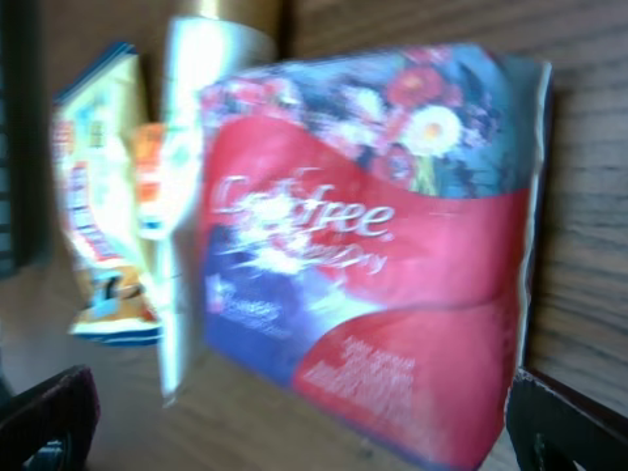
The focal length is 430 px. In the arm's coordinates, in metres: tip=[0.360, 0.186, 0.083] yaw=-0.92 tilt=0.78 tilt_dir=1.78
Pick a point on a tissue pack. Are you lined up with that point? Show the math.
Tissue pack: pixel (368, 247)
Spot straight below the gripper: (386, 343)
Offset right in the image ~ -0.007 m
Offset up in the image ~ 0.028 m
Image right, in the arm's axes = (cos(yaw), sin(yaw)) = (cos(-0.92), sin(-0.92)) = (0.606, -0.796)
Image up, in the arm's axes = (-sin(yaw), cos(yaw)) = (0.796, 0.606)
Move = offset right * image right + offset up * image up = -0.007 * (0.606, -0.796) + 0.028 * (0.796, 0.606) = (0.018, 0.023) m
New position = tip + move = (0.360, 0.186) + (0.018, 0.023) = (0.378, 0.209) m
Length of the move = sqrt(0.018**2 + 0.023**2) = 0.029 m
Lined up (within 0.02 m)? 0.029 >= 0.02, so no
